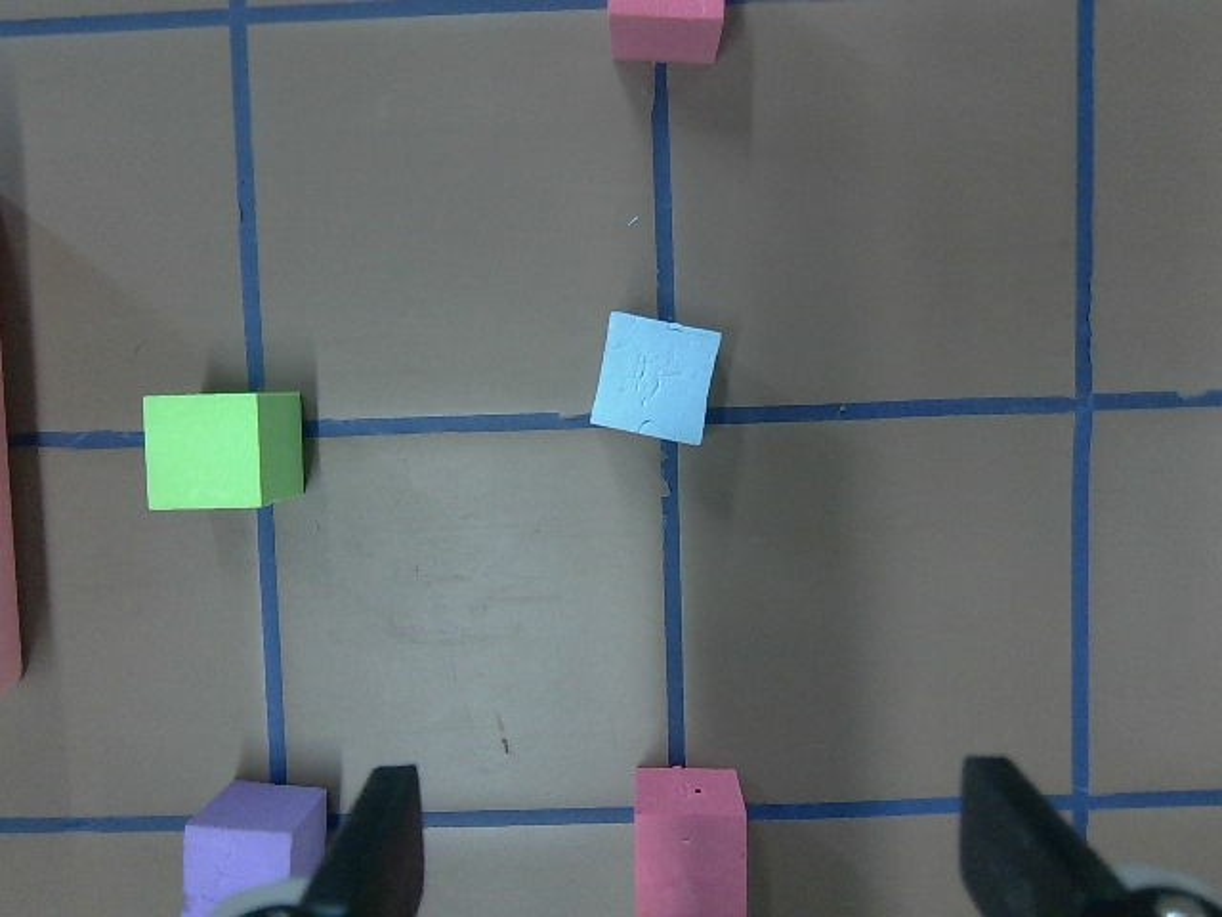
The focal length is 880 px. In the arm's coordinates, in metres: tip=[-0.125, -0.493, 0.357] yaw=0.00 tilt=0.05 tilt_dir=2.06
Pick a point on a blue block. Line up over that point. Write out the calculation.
Blue block: at (655, 377)
Going straight down, the gripper lands at: (652, 519)
Error right in the image ≈ 0.002 m
Error up in the image ≈ 0.082 m
Image right, in the arm's axes = (cos(yaw), sin(yaw)) = (cos(0.00), sin(0.00)) = (1.000, 0.000)
Image up, in the arm's axes = (-sin(yaw), cos(yaw)) = (0.000, 1.000)
Move = error right × image right + error up × image up = 0.002 × (1.000, 0.000) + 0.082 × (0.000, 1.000) = (0.002, 0.082) m
Target = tip + move = (-0.125, -0.493) + (0.002, 0.082) = (-0.123, -0.411) m
Distance to move = √(0.002² + 0.082²) = 0.082 m
Lined up before moving (within 0.02 m)? 0.082 ≥ 0.02, so no
